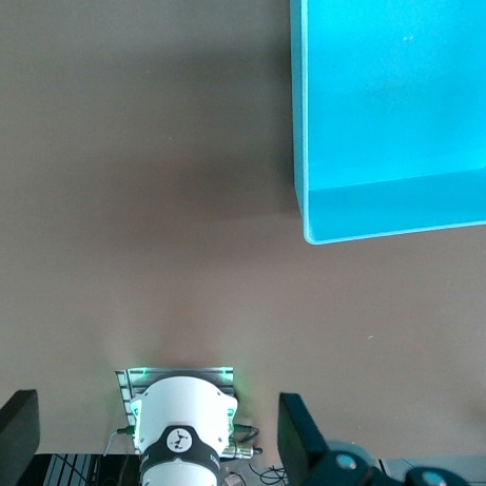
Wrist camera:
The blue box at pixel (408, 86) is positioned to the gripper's right.
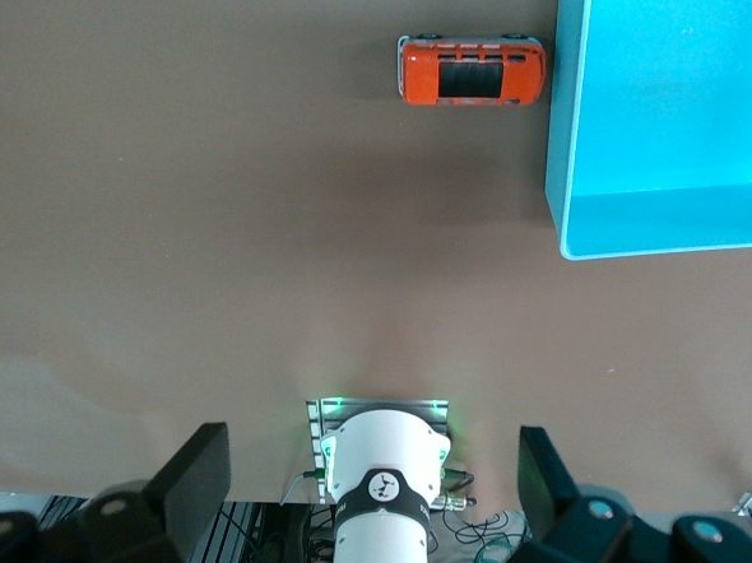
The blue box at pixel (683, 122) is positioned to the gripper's right.
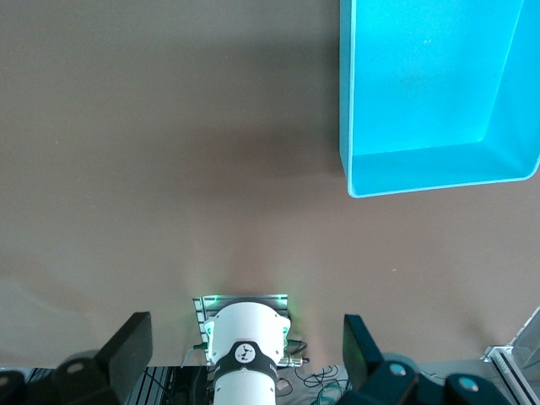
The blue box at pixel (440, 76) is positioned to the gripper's right.
